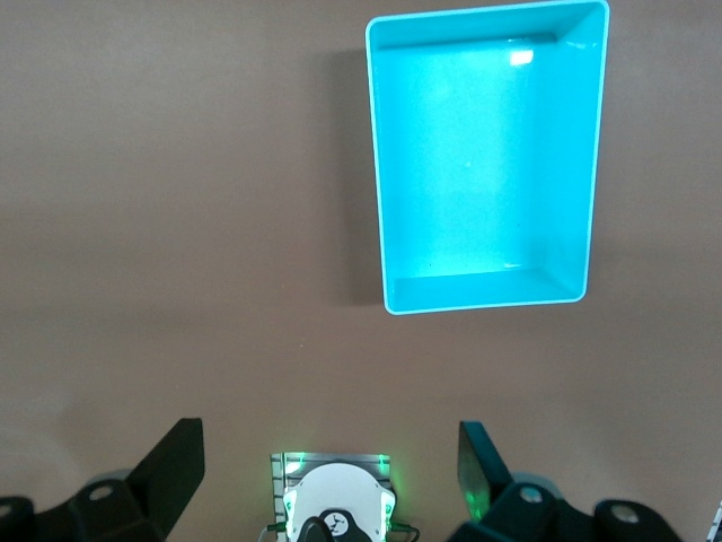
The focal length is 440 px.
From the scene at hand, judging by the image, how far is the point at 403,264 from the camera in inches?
24.28

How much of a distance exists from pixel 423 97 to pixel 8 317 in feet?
2.221

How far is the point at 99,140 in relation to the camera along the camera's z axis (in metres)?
0.567

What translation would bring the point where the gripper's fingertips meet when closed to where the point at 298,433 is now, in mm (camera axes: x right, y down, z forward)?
(-95, 200, 541)

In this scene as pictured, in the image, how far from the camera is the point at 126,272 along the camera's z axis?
62.2 cm

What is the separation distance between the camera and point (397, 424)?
27.51 inches

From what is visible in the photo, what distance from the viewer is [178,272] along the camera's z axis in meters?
0.622

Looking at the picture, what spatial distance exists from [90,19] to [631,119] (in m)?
0.684

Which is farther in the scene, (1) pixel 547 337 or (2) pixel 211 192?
(1) pixel 547 337

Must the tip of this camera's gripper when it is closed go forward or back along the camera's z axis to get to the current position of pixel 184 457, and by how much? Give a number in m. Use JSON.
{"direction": "back", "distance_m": 0.029}

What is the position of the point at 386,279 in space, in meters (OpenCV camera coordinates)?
(0.027, 0.008, 0.520)

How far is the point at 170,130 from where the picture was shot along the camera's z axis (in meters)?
0.563

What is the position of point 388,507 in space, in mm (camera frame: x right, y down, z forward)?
(42, 397, 733)

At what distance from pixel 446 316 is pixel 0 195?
640 mm

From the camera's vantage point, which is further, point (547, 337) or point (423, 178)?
point (547, 337)

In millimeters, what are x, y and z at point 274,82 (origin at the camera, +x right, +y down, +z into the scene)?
(-112, -238, 545)

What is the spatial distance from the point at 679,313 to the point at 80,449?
3.178 ft

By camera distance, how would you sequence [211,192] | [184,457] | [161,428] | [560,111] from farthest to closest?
[161,428] → [211,192] → [560,111] → [184,457]

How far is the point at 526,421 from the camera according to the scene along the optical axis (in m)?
0.696

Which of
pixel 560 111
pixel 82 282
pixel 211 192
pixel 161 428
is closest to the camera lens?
pixel 560 111

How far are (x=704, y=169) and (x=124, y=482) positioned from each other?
718 mm

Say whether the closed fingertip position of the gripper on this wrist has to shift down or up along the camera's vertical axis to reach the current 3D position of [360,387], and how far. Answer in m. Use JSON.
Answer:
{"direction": "down", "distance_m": 0.119}

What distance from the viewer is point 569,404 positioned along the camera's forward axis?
68.6cm

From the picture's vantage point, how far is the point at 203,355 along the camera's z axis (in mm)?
662

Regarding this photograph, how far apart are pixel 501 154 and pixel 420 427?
434 mm

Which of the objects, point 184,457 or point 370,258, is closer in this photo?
point 184,457

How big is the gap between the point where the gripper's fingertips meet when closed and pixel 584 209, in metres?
0.442
